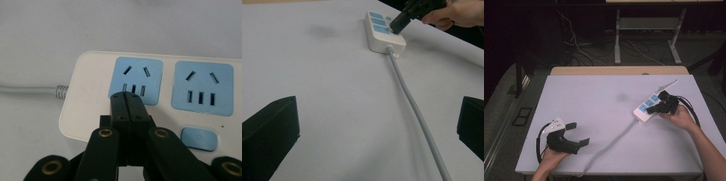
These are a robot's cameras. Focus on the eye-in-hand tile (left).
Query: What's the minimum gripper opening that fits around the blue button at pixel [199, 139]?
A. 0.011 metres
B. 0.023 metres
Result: A. 0.011 metres
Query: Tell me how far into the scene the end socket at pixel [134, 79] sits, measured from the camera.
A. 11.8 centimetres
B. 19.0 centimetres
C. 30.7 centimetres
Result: A. 11.8 centimetres
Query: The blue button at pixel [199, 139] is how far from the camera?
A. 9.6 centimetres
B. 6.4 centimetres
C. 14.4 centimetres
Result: A. 9.6 centimetres
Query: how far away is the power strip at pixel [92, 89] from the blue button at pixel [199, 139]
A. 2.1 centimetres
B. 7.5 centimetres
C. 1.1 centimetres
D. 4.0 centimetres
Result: B. 7.5 centimetres
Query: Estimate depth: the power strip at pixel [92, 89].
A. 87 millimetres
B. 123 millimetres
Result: B. 123 millimetres
